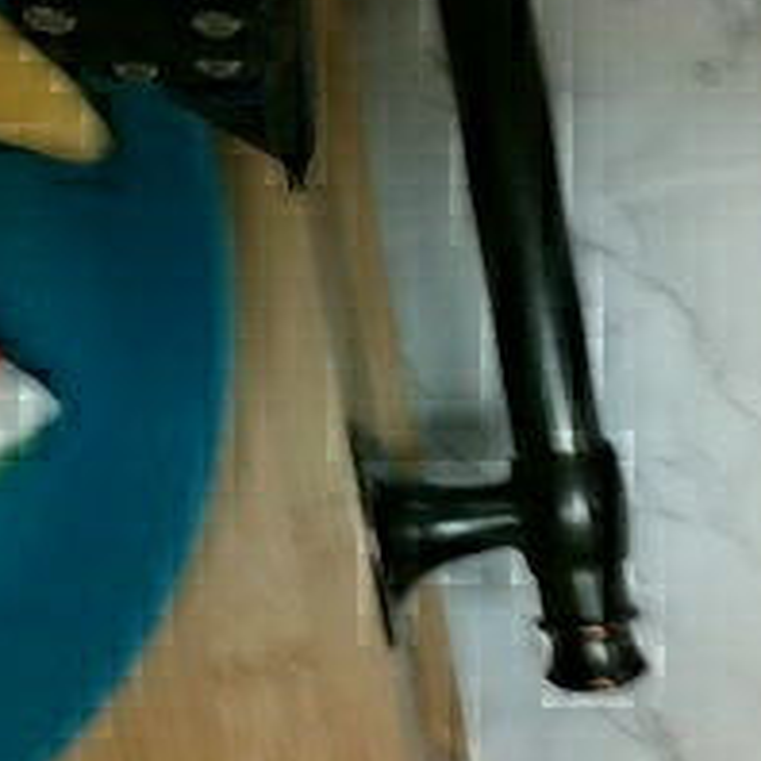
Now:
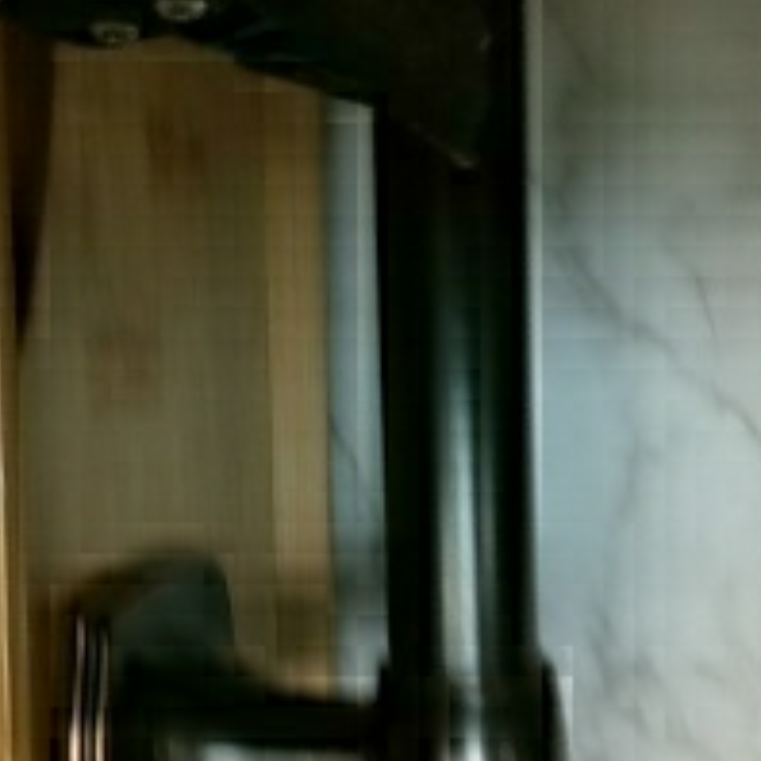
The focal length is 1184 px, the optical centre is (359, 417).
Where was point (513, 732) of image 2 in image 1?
[594, 487]
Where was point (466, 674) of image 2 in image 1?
[567, 453]
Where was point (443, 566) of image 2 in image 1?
[543, 393]
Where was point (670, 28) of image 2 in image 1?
[586, 44]
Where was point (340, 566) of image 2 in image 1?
[417, 439]
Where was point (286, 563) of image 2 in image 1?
[392, 436]
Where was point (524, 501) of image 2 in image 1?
[580, 349]
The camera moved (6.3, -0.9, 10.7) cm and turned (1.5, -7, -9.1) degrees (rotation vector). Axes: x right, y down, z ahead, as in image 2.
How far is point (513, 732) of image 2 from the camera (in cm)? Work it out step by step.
In image 1: (594, 487)
Lens distortion: small
Without the rotation = (594, 487) rotated by (-1.5, 7, 9.1) degrees = (732, 570)
Parallax in x = 732 - 513 = 219 px
Pixels from centre = 732 - 359 = 373 px
Depth = (focal length * move right - pixels from centre * move ahead) / parallax = (1184 * 6.3 - 373 * 10.7) / 219 = (7459.2 - 3991.1) / 219 = 3468.1 / 219 = 15.8 cm
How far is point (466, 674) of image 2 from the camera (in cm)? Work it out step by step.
In image 1: (567, 453)
Lens distortion: small
Without the rotation = (567, 453) rotated by (-1.5, 7, 9.1) degrees = (709, 531)
Parallax in x = 709 - 466 = 243 px
Pixels from centre = 709 - 359 = 350 px
Depth = (focal length * move right - pixels from centre * move ahead) / parallax = (1184 * 6.3 - 350 * 10.7) / 243 = (7459.2 - 3745) / 243 = 3714.2 / 243 = 15.3 cm
